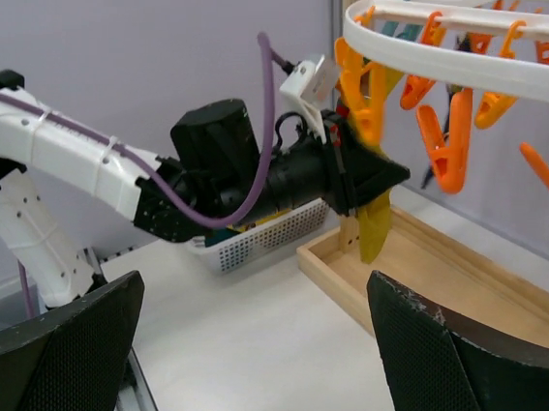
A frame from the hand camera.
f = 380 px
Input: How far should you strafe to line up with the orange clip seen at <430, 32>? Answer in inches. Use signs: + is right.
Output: 5.5
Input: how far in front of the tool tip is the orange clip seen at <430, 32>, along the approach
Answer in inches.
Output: 9.2
